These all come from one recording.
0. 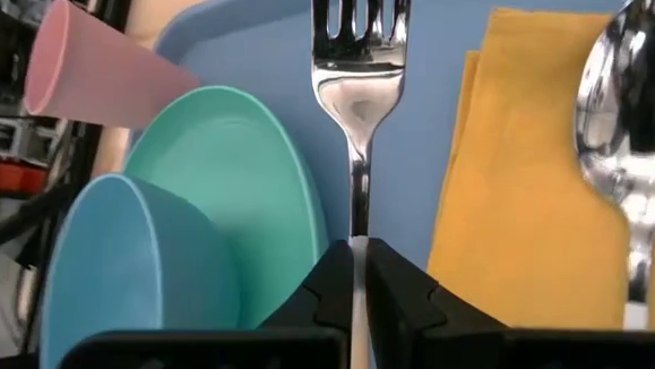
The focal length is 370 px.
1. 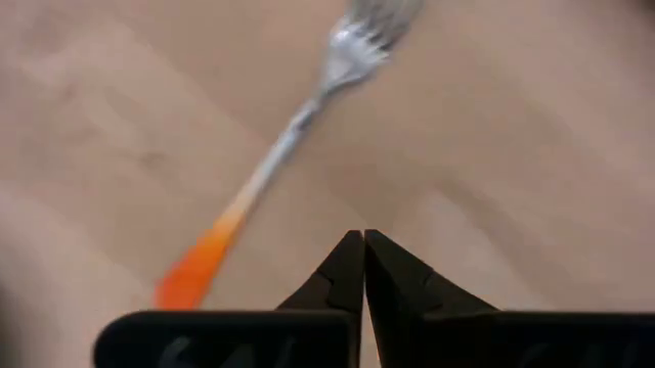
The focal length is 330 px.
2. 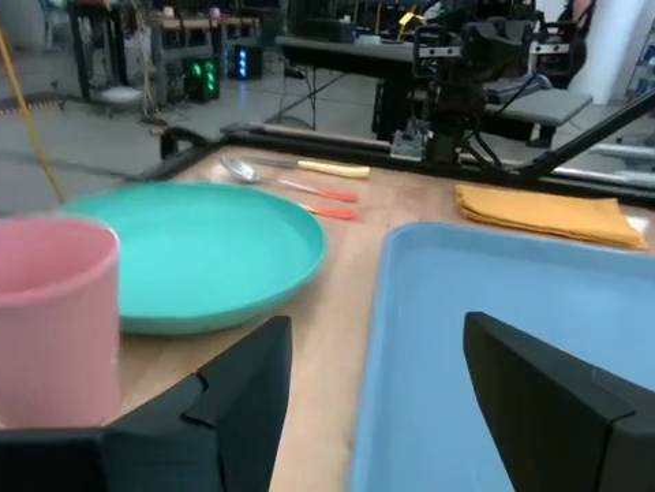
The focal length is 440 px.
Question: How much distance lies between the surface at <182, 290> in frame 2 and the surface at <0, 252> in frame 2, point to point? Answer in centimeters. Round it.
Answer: Approx. 16 centimetres.

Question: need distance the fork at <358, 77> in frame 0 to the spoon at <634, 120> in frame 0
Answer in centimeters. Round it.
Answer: Approx. 9 centimetres.

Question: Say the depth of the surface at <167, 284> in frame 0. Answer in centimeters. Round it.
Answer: Approx. 15 centimetres.

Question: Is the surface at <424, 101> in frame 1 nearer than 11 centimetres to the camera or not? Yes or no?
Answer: No.

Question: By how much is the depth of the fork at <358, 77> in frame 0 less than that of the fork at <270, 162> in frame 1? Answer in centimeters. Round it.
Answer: 7 centimetres.

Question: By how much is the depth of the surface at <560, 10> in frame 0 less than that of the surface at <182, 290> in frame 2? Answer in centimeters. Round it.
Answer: 23 centimetres.

